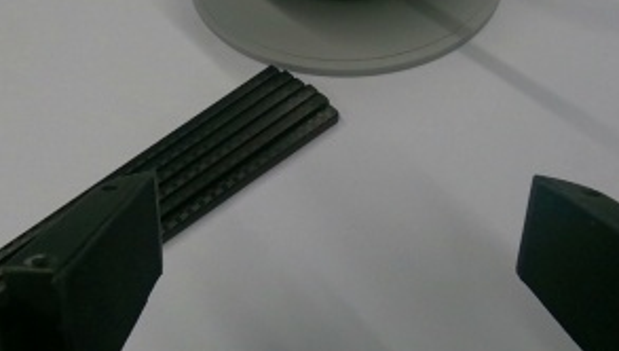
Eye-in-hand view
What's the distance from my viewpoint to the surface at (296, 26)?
Around 21.0 cm.
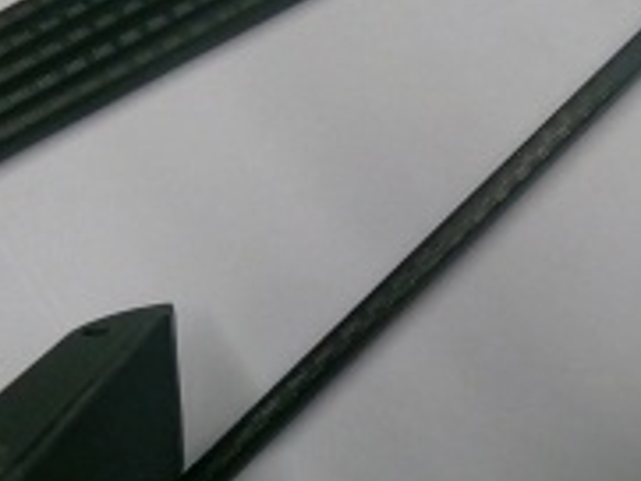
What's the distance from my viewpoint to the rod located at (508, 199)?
Around 12.3 cm.
